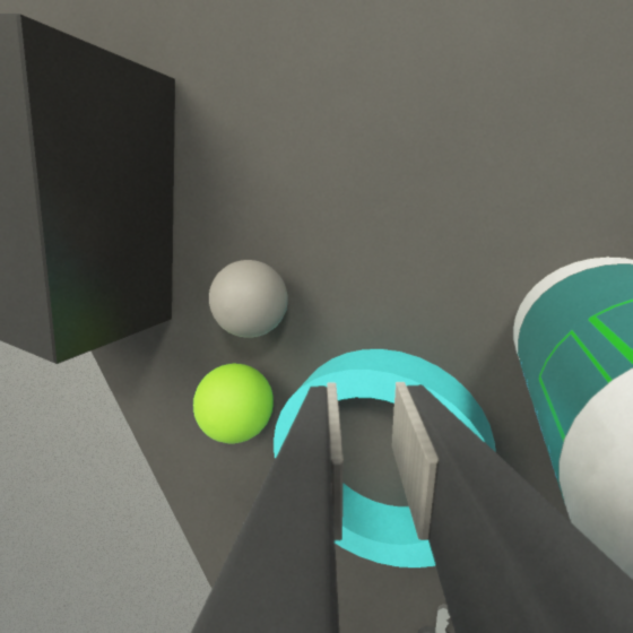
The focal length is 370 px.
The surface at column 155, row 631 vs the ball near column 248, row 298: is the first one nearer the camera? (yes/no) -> no
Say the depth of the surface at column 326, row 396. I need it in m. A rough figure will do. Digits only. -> 0.08
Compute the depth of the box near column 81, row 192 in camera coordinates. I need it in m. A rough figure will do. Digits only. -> 0.15
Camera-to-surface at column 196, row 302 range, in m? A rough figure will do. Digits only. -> 0.21
